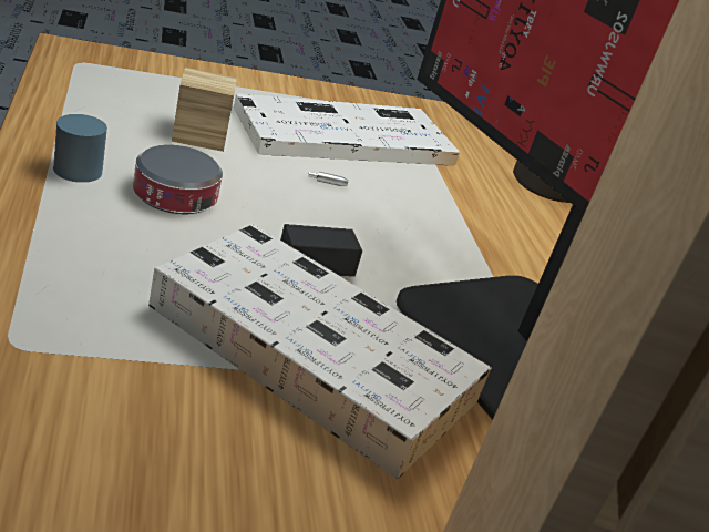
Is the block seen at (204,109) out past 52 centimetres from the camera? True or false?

true

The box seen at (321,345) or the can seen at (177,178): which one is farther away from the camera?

The can is farther.

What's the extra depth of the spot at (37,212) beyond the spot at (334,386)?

By about 16.2 centimetres.

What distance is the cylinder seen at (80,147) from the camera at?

Depth: 83.6 centimetres.

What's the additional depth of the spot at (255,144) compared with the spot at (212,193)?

15.2 centimetres, approximately.

